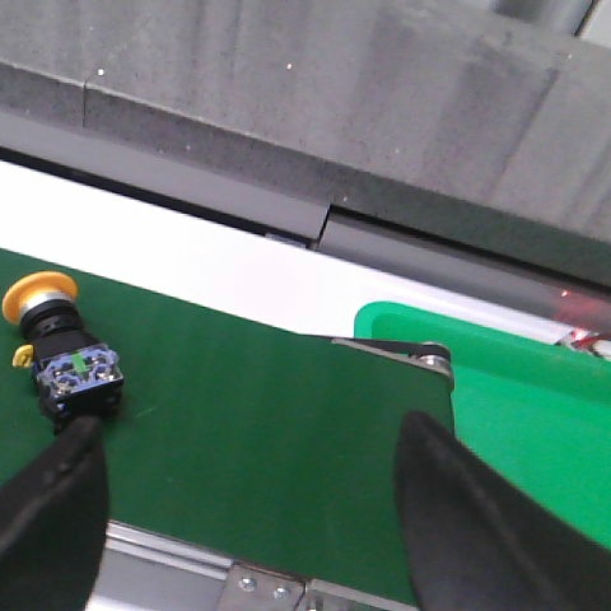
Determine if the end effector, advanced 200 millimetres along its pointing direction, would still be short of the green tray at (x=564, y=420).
yes
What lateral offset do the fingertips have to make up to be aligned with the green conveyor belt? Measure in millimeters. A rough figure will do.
left by 4 millimetres
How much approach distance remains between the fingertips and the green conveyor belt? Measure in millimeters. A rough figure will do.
~172 millimetres
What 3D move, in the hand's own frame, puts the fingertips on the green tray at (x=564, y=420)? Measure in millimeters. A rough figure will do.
right by 235 millimetres; down by 191 millimetres; forward by 321 millimetres
